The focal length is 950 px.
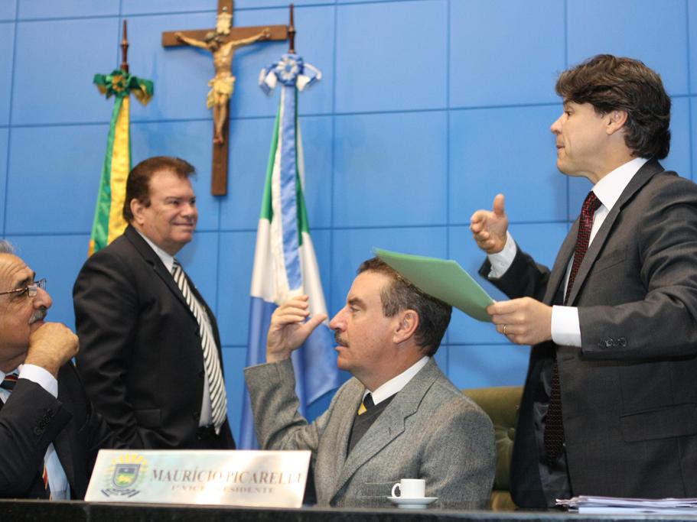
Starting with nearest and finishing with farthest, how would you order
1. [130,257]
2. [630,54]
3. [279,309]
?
[279,309] < [130,257] < [630,54]

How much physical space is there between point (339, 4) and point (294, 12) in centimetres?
22

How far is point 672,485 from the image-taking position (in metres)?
2.06

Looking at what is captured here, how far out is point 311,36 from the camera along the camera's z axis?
4.55m

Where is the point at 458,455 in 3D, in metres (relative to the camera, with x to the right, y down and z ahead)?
(0.24, 0.43, 2.11)

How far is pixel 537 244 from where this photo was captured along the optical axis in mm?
4213

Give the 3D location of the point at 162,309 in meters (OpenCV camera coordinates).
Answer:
(-0.66, 0.17, 3.37)

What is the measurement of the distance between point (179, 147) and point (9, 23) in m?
1.17

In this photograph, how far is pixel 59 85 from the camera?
15.7 ft

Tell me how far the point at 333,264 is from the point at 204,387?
118 cm

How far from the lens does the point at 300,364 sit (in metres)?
4.06

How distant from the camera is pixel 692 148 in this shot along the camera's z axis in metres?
4.10

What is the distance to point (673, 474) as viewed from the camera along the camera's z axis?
81.1 inches

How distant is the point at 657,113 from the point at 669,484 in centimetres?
91

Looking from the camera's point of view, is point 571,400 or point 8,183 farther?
point 8,183

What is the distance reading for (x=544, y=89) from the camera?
427cm

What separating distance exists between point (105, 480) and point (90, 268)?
195 centimetres

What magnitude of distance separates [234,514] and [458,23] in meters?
3.51

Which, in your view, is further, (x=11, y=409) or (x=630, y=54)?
(x=630, y=54)

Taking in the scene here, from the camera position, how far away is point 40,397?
2.12 meters

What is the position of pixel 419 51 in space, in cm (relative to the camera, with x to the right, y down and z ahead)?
(33, -98, 442)

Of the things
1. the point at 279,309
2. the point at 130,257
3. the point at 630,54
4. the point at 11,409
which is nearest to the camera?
the point at 11,409
